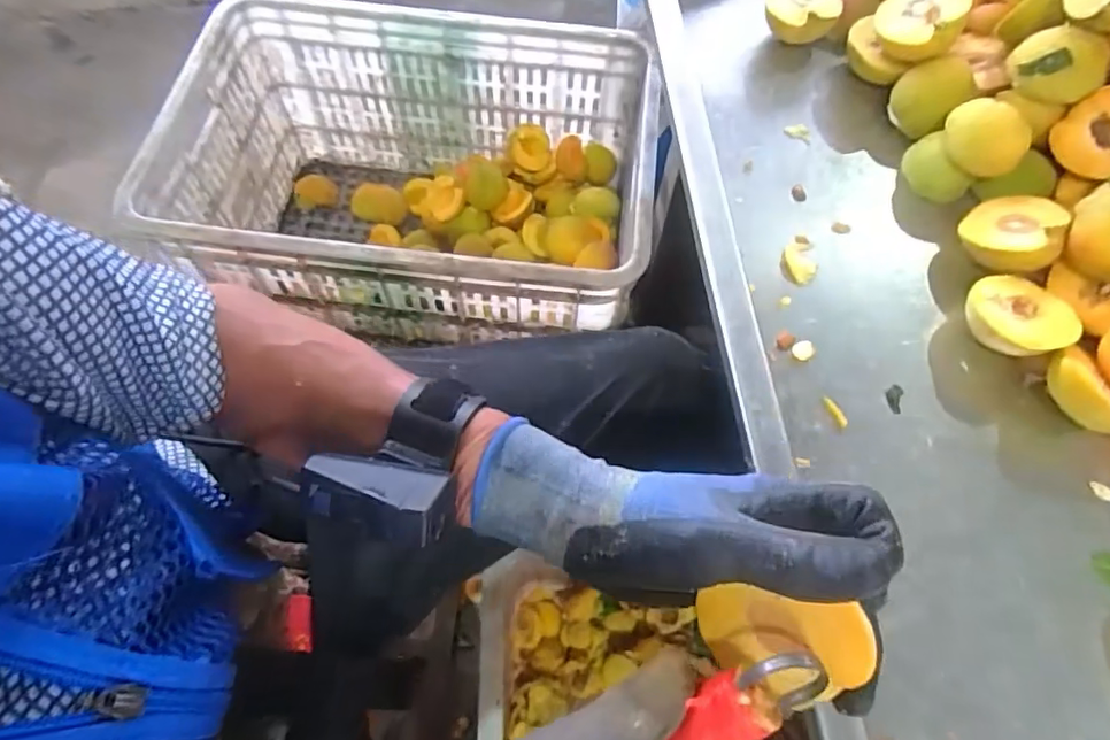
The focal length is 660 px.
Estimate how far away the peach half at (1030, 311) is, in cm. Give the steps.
Edge pixels: (968, 292), (1074, 345)
True size ≈ 8.0 cm
Size in the image = √((1074 - 968)² + (345 - 292)²) = 119 px
Distance = focal length × true size / size in the image = 660 × 8.0 / 119 = 44.4 cm
